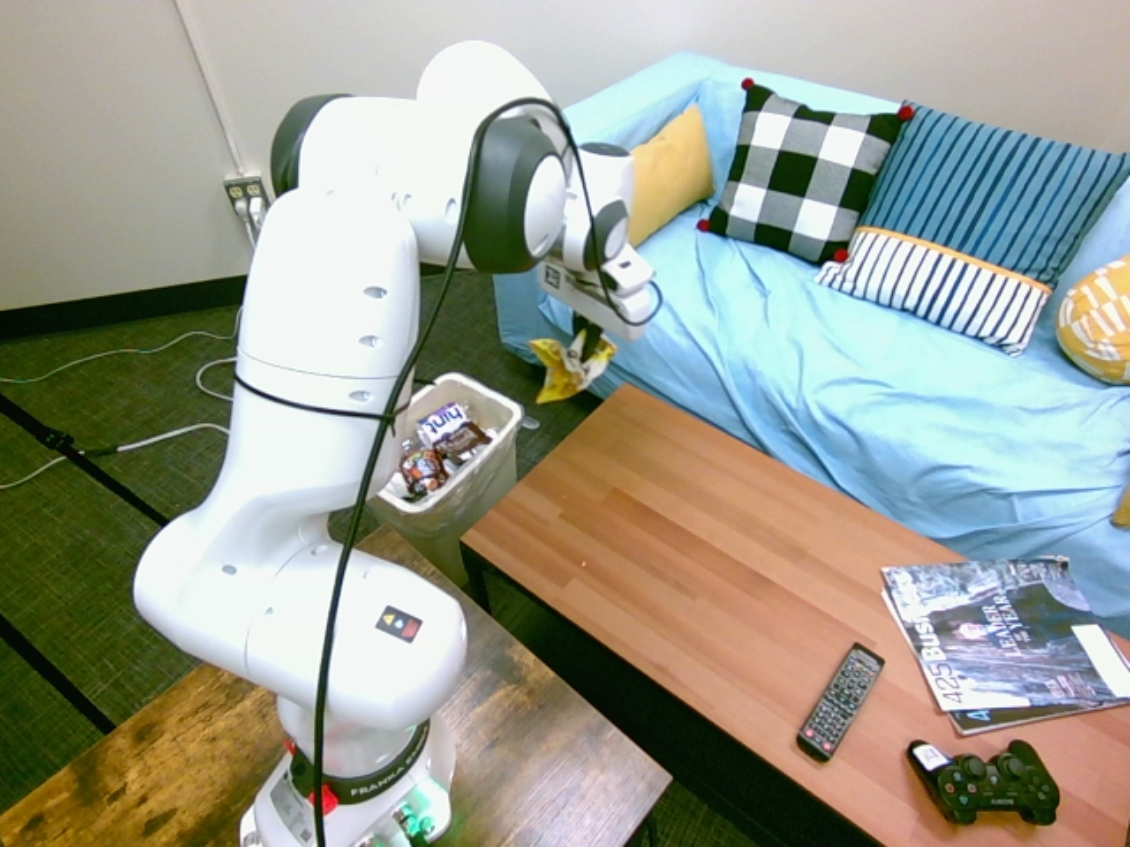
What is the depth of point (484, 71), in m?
0.525
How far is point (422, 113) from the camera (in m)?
0.472
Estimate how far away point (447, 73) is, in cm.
53.0
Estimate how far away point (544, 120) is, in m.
0.574
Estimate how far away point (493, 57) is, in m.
0.530
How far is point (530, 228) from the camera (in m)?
0.467
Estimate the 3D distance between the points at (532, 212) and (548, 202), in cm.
1.6
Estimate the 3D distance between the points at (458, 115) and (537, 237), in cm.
10.0
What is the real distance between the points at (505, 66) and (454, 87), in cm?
4.3
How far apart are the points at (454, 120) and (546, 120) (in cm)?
13.2
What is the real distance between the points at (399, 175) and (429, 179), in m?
0.021
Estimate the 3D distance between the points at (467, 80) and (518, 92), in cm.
4.0
